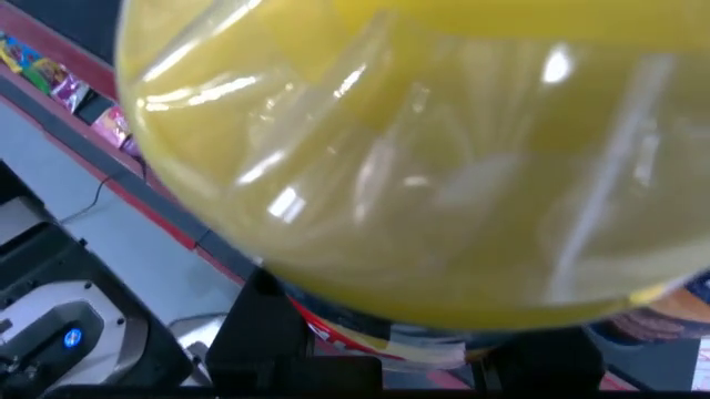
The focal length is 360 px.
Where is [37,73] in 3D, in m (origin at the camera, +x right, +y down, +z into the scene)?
(-0.849, -0.344, 0.982)

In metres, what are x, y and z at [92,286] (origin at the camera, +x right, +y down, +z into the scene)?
(-0.283, 0.094, 0.397)

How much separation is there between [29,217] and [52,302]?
112 millimetres

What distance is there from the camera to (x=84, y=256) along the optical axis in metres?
0.419

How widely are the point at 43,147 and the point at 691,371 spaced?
1.876m

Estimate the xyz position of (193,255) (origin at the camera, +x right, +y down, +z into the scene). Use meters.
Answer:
(-0.530, 0.185, 1.221)

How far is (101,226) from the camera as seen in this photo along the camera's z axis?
50.62 inches

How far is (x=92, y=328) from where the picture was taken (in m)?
0.381

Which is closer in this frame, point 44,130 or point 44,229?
point 44,229

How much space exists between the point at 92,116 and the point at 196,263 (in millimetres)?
531

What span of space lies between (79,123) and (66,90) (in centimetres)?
10.3

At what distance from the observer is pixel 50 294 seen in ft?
1.265

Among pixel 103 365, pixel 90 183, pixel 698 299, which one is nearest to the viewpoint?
pixel 698 299

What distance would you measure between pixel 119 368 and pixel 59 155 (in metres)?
1.411

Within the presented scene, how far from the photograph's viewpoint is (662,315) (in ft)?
0.713

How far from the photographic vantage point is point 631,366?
0.268 m

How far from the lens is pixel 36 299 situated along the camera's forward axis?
1.251 ft

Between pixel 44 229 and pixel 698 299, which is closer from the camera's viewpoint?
pixel 698 299

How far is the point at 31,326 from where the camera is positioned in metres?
0.367

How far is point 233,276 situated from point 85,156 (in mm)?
780

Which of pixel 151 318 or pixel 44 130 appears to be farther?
pixel 44 130

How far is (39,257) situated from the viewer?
40.6 centimetres

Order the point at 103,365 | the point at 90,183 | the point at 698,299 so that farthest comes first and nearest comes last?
the point at 90,183, the point at 103,365, the point at 698,299
